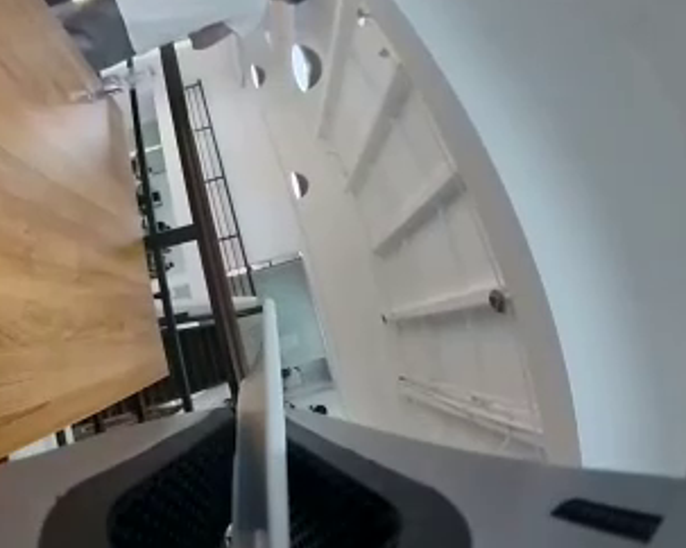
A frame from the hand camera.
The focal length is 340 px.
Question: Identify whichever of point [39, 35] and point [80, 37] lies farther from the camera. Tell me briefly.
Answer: It would be point [80, 37].

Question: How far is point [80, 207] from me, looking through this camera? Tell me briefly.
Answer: About 567 millimeters.

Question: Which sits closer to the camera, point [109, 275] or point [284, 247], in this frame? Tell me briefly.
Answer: Point [109, 275], I think.

